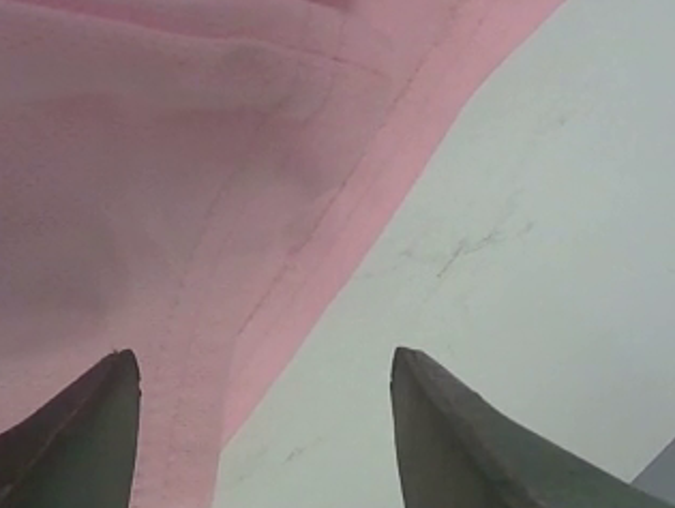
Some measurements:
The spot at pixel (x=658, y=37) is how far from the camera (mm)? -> 201 mm.
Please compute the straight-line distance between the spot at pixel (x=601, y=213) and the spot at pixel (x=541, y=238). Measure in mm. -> 21 mm.
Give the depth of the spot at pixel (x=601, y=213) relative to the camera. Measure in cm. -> 23.1 cm.
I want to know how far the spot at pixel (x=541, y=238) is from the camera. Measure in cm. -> 22.3 cm.
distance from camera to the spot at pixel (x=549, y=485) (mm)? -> 87 mm.
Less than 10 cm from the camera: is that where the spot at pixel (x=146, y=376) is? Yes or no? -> No.
